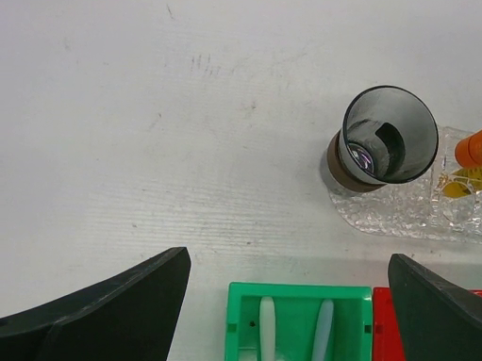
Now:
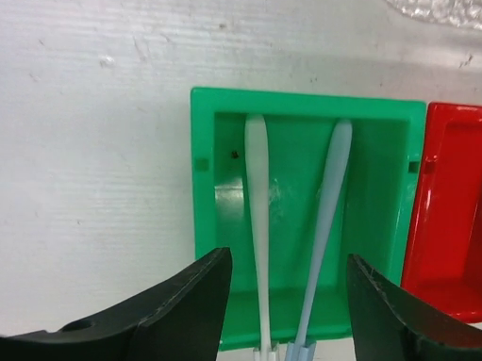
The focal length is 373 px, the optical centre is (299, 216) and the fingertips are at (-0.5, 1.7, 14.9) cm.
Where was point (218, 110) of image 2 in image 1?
[244, 295]
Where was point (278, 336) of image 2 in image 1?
out of view
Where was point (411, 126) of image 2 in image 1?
[363, 302]
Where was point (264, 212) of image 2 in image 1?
out of view
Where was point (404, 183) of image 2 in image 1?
[363, 340]
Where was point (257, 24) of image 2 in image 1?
[270, 241]
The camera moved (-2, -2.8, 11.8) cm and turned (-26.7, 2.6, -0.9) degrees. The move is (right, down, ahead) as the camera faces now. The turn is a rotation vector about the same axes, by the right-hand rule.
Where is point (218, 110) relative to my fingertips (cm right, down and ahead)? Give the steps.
Match in image 1: (244, 295)
Lens distortion: small
With the camera's turn undone = (244, 295) rotated by (26.7, -2.6, 0.9) degrees = (226, 117)
Parallax in x = 226 - 218 = 8 px, too small to triangulate
Estimated depth ≈ 16.9 cm
Right of the camera = (x - centre x) · depth / focal length = (218 - 299) · 16.9 / 373 = -3.7 cm
Down from the camera = (y - centre y) · depth / focal length = (110 - 216) · 16.9 / 373 = -4.8 cm
Offset = (right, down, depth) - fingertips = (-3.7, -4.8, 16.9) - (-0.5, 1.7, 14.9) = (-3.2, -6.5, 2.0) cm
Between the fingers? no
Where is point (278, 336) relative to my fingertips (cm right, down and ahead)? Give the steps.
Match in image 1: out of view, so can't triangulate
Estimated depth ≈ 25.8 cm
Right of the camera = (x - centre x) · depth / focal length = (278 - 299) · 25.8 / 373 = -1.5 cm
Down from the camera = (y - centre y) · depth / focal length = (336 - 216) · 25.8 / 373 = 8.3 cm
Offset = (right, down, depth) - fingertips = (-1.5, 8.3, 25.8) - (-0.5, 1.7, 14.9) = (-1.0, 6.6, 10.9) cm
Between the fingers? no
